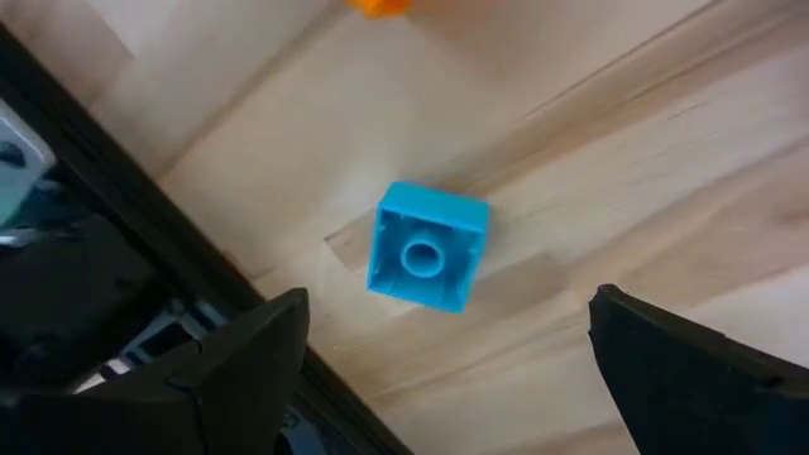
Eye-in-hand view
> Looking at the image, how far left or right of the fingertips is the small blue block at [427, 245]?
left: 4 mm
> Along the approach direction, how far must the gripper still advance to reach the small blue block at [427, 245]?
19 mm
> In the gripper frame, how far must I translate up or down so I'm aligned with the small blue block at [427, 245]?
up: 8 mm
